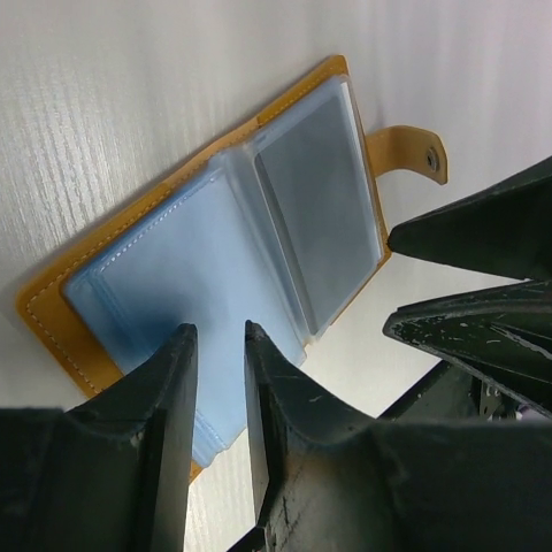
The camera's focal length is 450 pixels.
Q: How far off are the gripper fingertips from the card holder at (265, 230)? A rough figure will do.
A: 4 cm.
